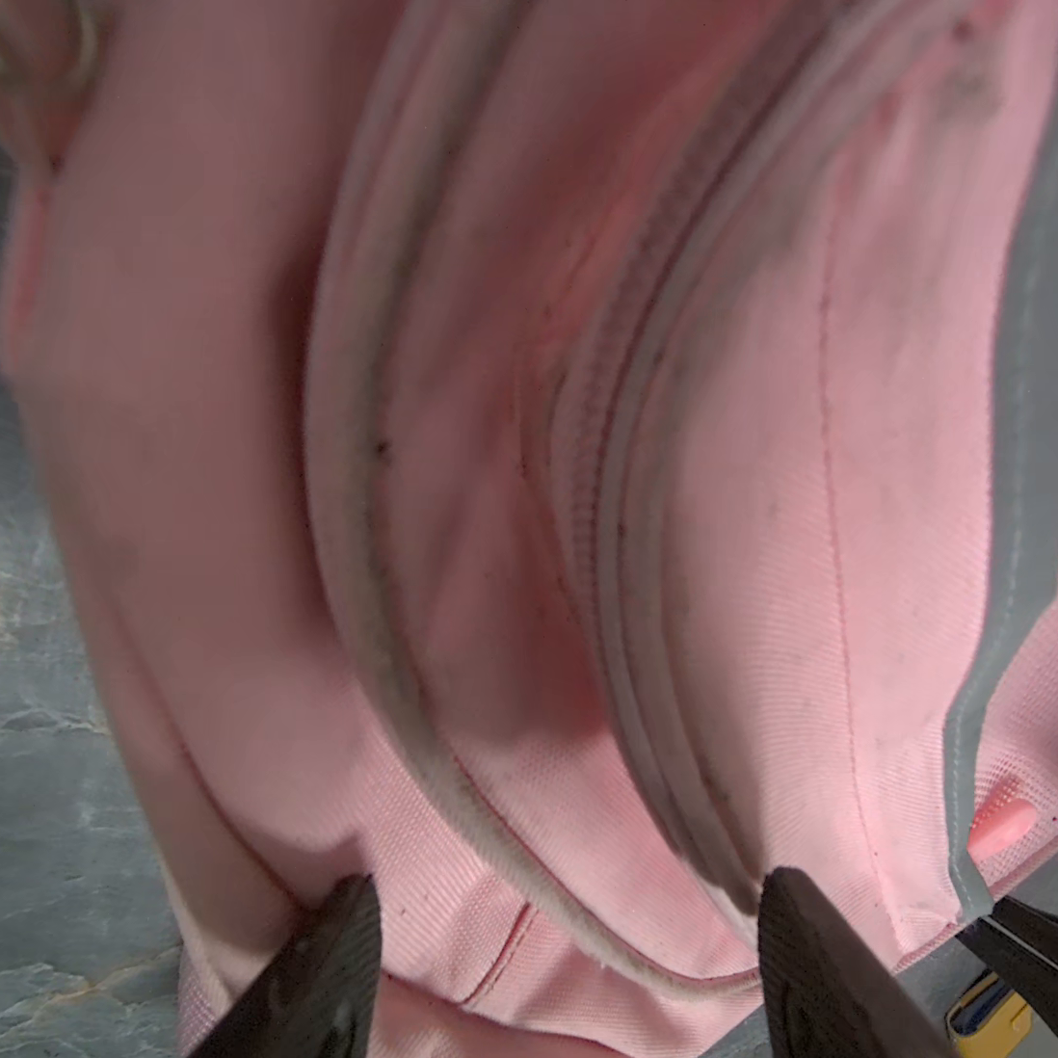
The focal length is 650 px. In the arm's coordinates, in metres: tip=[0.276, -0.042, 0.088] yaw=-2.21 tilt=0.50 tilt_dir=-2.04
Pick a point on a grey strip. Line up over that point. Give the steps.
Grey strip: at (1045, 383)
Where the gripper would land: (407, 653)
Gap right in the picture ≈ 0.059 m
Gap up in the picture ≈ 0.070 m
Picture right, in the arm's axes = (cos(yaw), sin(yaw)) = (cos(-2.21), sin(-2.21)) = (-0.597, -0.803)
Picture up, in the arm's axes = (-sin(yaw), cos(yaw)) = (0.803, -0.597)
Move = gap right · picture right + gap up · picture up = 0.059 · (-0.597, -0.803) + 0.070 · (0.803, -0.597) = (0.021, -0.089) m
Target = tip + move = (0.276, -0.042) + (0.021, -0.089) = (0.297, -0.131) m
Length of the move = √(0.021² + (-0.089)²) = 0.091 m
Already lined up (within 0.02 m)? 0.091 ≥ 0.02, so no
